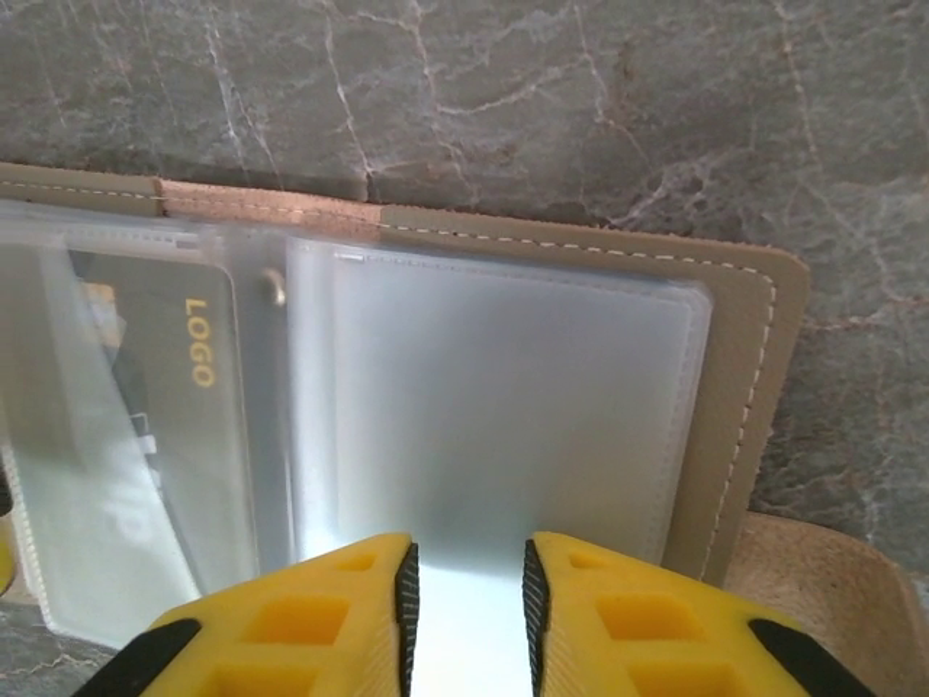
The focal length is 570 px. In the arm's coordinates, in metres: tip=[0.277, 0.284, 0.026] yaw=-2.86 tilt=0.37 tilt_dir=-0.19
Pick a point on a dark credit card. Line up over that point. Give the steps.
Dark credit card: at (147, 394)
Where the gripper would land: (477, 548)
Error right in the image ≈ -0.060 m
Error up in the image ≈ 0.023 m
Image right, in the arm's axes = (cos(yaw), sin(yaw)) = (cos(-2.86), sin(-2.86)) = (-0.961, -0.278)
Image up, in the arm's axes = (-sin(yaw), cos(yaw)) = (0.278, -0.961)
Move = error right × image right + error up × image up = -0.060 × (-0.961, -0.278) + 0.023 × (0.278, -0.961) = (0.064, -0.005) m
Target = tip + move = (0.277, 0.284) + (0.064, -0.005) = (0.341, 0.279) m
Length of the move = √(0.064² + (-0.005)²) = 0.064 m
Lined up to begin with (within 0.02 m)? 0.064 ≥ 0.02, so no
